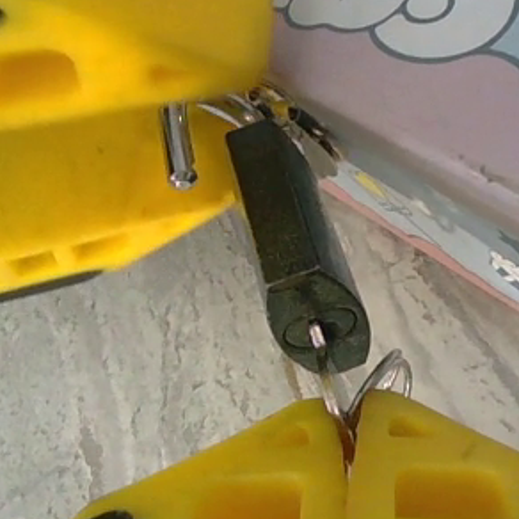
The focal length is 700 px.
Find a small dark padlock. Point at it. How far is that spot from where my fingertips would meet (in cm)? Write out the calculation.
Where the fingertips would meet: at (347, 435), depth: about 9.3 cm
Small dark padlock: at (308, 283), depth: about 8.6 cm
Ahead = object depth - fingertip depth = 8.6 - 9.3 = -0.7 cm
Right of the fingertips: about -0.5 cm
Down from the fingertips: about -2.2 cm
Distance = sqrt(ahead^2 + right^2 + down^2) = sqrt((-0.7)^2 + (-0.5)^2 + (-2.2)^2) = 2.4 cm
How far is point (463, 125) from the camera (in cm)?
8.6
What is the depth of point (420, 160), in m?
0.089
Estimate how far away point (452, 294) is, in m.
0.154
